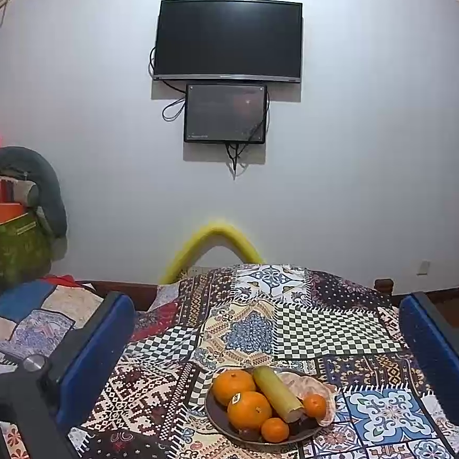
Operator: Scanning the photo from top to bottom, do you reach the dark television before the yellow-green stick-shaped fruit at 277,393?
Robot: Yes
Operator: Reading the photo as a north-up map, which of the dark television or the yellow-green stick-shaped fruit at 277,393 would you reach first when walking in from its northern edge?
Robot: The dark television
